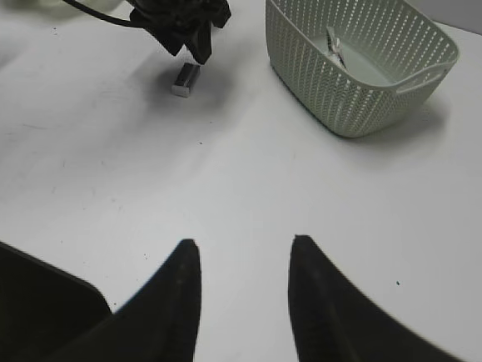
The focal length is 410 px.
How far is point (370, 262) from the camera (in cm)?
37.6
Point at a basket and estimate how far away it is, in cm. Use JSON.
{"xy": [398, 54], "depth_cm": 50.6}
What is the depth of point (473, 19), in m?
0.606
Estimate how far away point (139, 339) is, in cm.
7.1
